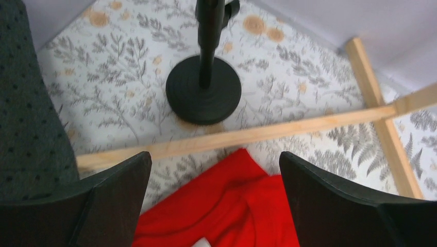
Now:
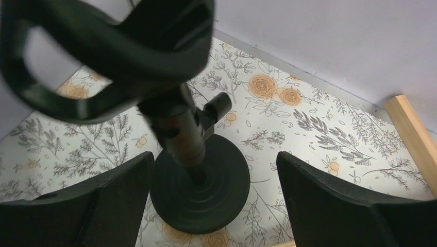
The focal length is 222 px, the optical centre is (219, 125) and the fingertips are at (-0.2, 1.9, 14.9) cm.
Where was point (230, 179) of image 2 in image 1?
[227, 88]
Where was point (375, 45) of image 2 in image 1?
out of view
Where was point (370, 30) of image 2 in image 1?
out of view
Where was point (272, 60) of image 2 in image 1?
[263, 5]
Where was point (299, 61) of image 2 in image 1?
[284, 7]
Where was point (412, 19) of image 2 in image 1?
out of view
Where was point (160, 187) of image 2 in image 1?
[175, 89]
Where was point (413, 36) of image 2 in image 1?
out of view
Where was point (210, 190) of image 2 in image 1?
[211, 94]
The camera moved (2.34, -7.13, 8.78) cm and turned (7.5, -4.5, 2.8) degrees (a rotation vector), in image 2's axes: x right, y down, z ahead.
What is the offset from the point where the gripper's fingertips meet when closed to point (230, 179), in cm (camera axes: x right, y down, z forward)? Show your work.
In image 1: (227, 88)
Lens distortion: small
Corrected for the turn = (227, 88) rotated by (-7.5, 4.5, -2.8) degrees = (243, 117)
Shift in y = 117 - 179 = -62 px
Pixels from centre = 117 - 125 = -8 px
Depth = (focal length * move down - pixels from centre * move ahead) / shift = (222 * (-7.13) - (-8) * 8.78) / (-62) = (-1582.86 - (-70.24)) / (-62) = -1512.62 / (-62) = 24.4 cm
Right of the camera = (x - centre x) * depth / focal length = (230 - 219) * 24.4 / 222 = 1.2 cm
Down from the camera = (y - centre y) * depth / focal length = (179 - 125) * 24.4 / 222 = 5.9 cm
From the fingertips = (right, down, depth) - fingertips = (1.2, 5.9, 24.4) - (-0.2, 1.9, 14.9) = (1.4, 4.0, 9.5) cm
Between the fingers? no
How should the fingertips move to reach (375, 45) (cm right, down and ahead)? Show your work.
In image 1: out of view, so can't triangulate
Depth by eye: about 24.1 cm
Right of the camera: about 17.2 cm
Down from the camera: about -8.9 cm
From the fingertips = (right, down, depth) - fingertips = (17.2, -8.9, 24.1) - (-0.2, 1.9, 14.9) = (17.4, -10.8, 9.2) cm
Between the fingers? no
